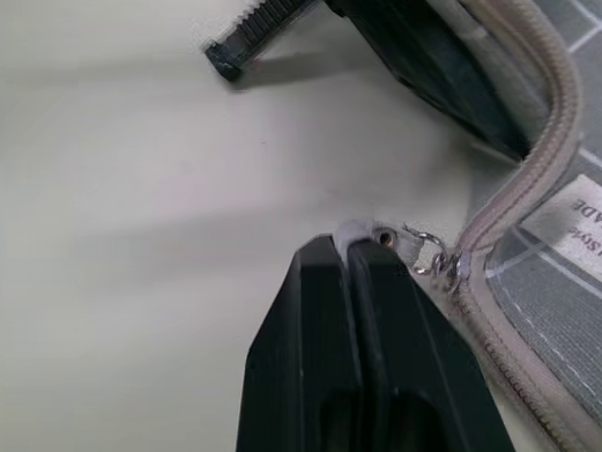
Question: With the surface at (253,384) as zero, what's the depth of the surface at (422,68)? Roughly is fine.
Answer: about 0.07 metres

Question: Which has the larger distance to the camera, the surface at (350,331) or the surface at (143,236)?
Answer: the surface at (143,236)

Question: Measure the straight-line distance from the surface at (350,331) to the surface at (433,16). Roughly is fine.
Answer: about 0.11 metres

Question: Can you tell how far the surface at (388,171) is from the camera? Roughly is fine.
Answer: about 0.16 metres

Question: Given 0.099 metres, is the surface at (342,204) nearer the camera than that? (yes/no)
Answer: no

Question: How far into the scene is the surface at (433,16), counting from the camera? Roughly is fine.
Answer: about 0.13 metres

